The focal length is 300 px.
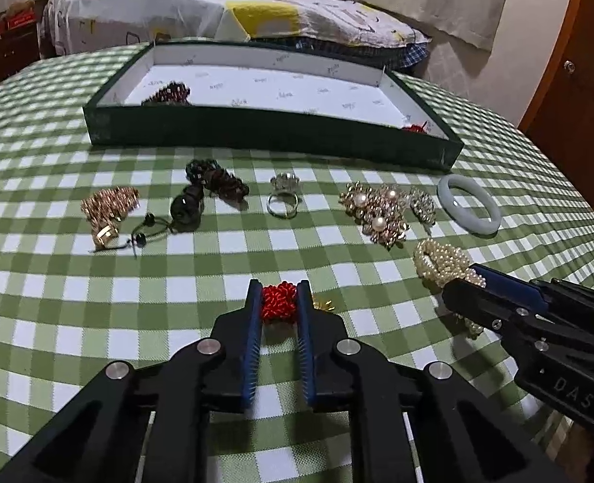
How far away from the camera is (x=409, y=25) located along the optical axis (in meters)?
1.27

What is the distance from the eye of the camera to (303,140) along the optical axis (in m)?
0.22

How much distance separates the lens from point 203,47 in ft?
0.99

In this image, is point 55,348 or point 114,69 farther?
point 114,69

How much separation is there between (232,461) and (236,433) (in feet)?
0.04

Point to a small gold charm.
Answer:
(322, 305)

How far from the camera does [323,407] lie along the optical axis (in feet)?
0.22

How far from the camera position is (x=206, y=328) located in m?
0.12

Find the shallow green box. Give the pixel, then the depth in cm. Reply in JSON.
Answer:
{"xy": [261, 132], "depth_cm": 20.3}

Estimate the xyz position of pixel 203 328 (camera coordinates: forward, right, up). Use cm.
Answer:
(12.4, -4.1, -3.9)

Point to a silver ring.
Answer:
(284, 199)

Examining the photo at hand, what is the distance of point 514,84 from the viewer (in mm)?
1145

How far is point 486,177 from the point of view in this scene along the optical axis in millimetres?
280

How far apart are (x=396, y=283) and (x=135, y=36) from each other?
90.0cm

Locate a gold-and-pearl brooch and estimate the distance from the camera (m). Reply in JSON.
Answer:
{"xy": [374, 209], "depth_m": 0.182}

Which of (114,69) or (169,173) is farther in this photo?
(114,69)

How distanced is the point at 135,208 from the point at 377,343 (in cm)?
15.3

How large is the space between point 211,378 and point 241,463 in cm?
5.5

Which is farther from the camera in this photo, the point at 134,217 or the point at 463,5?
the point at 463,5

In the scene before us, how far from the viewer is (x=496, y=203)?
0.817 feet

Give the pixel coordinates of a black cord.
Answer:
[186,207]

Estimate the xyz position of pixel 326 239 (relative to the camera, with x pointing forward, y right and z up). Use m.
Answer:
(0.173, 0.017, 0.001)
